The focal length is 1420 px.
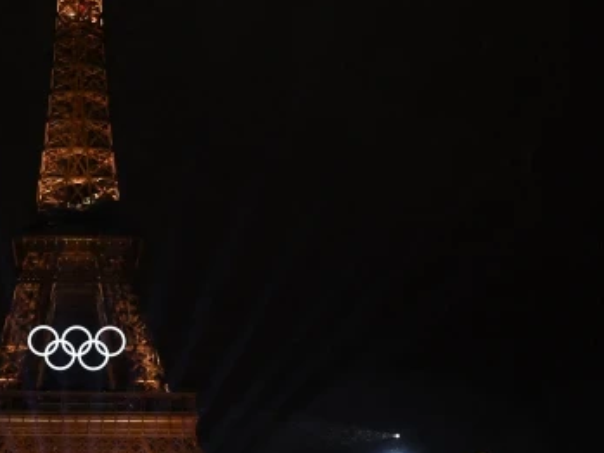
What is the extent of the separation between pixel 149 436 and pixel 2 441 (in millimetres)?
6320

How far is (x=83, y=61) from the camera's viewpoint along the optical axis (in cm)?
7271

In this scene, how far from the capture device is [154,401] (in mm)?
61618

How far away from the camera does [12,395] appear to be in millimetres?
60289

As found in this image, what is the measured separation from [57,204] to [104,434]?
14115mm

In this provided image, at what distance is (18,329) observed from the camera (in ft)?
209

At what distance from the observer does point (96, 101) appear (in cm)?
7230

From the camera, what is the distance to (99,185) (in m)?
70.1

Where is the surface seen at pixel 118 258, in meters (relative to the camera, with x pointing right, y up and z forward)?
(-8.64, -1.51, 66.75)

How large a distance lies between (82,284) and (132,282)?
2.59m

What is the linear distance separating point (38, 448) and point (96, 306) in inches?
427

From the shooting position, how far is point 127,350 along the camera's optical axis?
64496 mm

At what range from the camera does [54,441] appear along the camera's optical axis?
197 ft

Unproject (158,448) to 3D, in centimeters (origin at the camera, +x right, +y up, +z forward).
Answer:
(-615, -957, 6077)

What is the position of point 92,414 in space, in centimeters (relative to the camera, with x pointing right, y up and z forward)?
(-893, -804, 6021)

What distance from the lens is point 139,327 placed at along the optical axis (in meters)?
65.4
